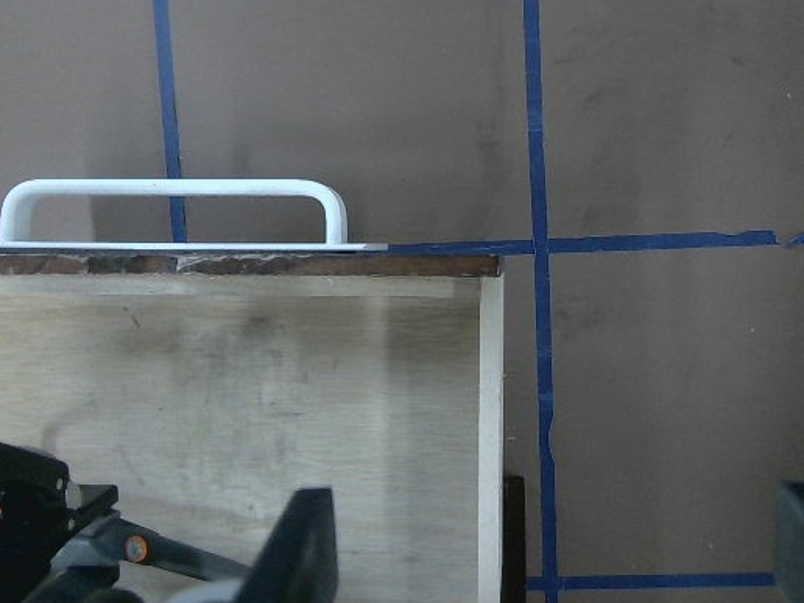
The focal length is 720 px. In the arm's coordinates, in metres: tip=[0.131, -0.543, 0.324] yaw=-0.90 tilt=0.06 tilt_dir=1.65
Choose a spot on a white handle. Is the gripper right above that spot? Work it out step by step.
White handle: at (19, 203)
Going straight down, the gripper lands at: (541, 292)
Gap right in the image: about -0.252 m
Gap up in the image: about 0.067 m
Image right, in the arm's axes = (cos(yaw), sin(yaw)) = (cos(-0.90), sin(-0.90)) = (0.622, -0.783)
Image up, in the arm's axes = (-sin(yaw), cos(yaw)) = (0.783, 0.622)
Move = gap right * image right + gap up * image up = -0.252 * (0.622, -0.783) + 0.067 * (0.783, 0.622) = (-0.104, 0.239) m
New position = tip + move = (0.131, -0.543) + (-0.104, 0.239) = (0.027, -0.304) m
Distance to move = sqrt((-0.104)^2 + 0.239^2) = 0.261 m
Lined up (within 0.02 m)? 0.261 >= 0.02, so no
